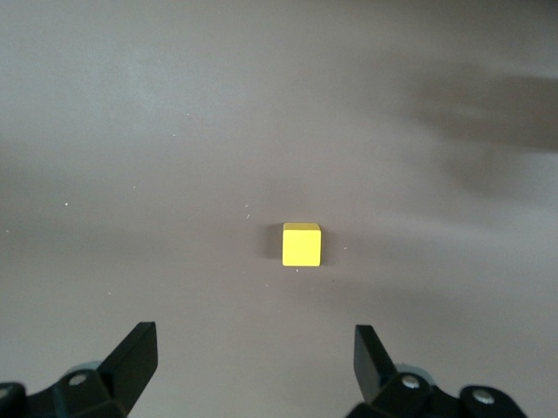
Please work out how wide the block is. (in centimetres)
4.9 cm
